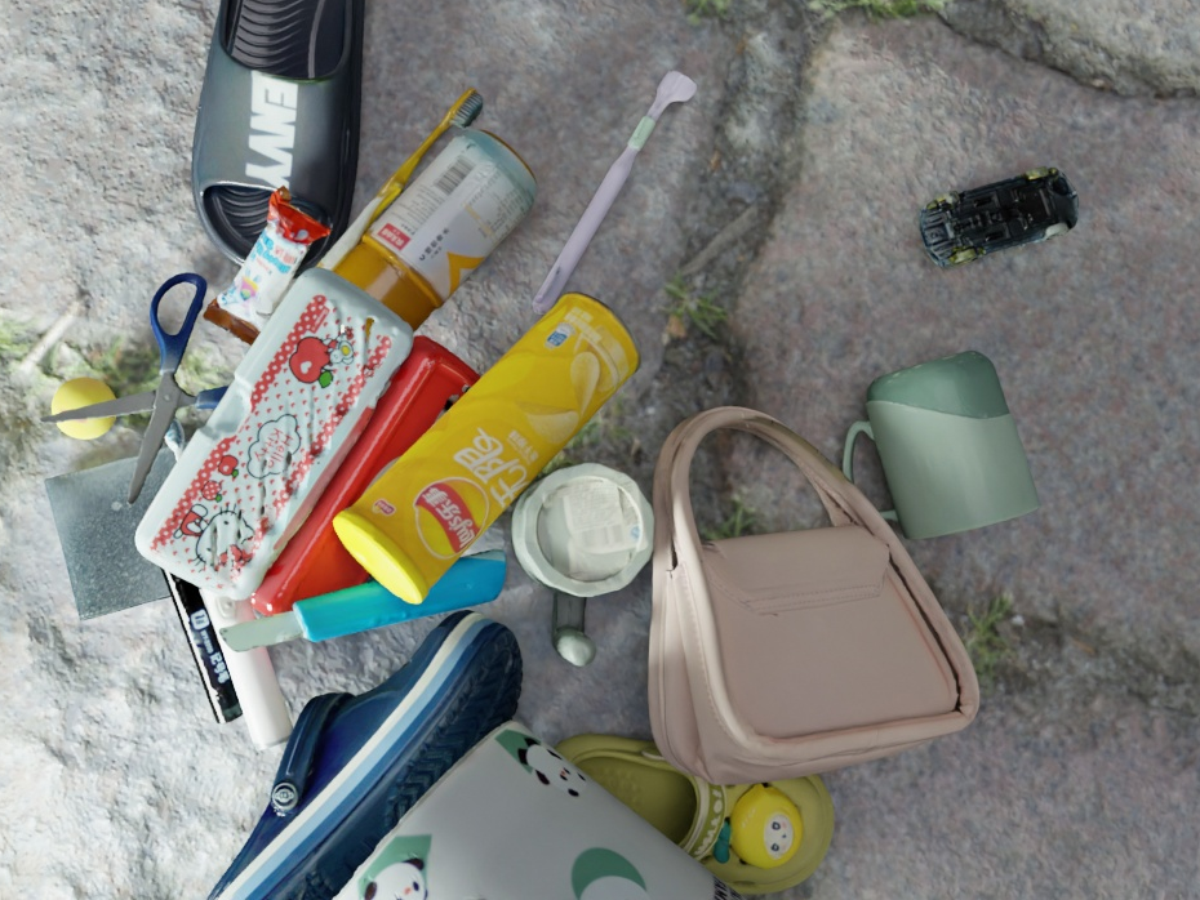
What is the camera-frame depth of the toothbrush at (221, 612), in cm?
74.9
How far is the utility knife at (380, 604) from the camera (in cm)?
73.2
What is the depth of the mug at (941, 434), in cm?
76.4
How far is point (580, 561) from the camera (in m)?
0.693
